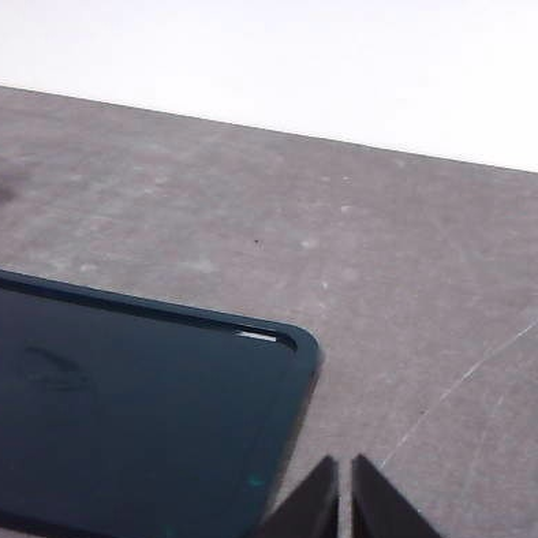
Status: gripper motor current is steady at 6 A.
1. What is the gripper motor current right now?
The gripper motor current is 6 A.
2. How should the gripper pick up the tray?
Grip it by its raised rim and keep it level while lifting.
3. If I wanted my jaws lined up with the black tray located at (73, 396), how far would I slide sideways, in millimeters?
Left: 131 mm
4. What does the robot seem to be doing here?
Possibly moving towards a tray
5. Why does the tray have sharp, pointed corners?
The tray's visible corner is actually rounded, not sharp.
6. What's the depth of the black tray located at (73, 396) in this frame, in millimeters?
300 mm
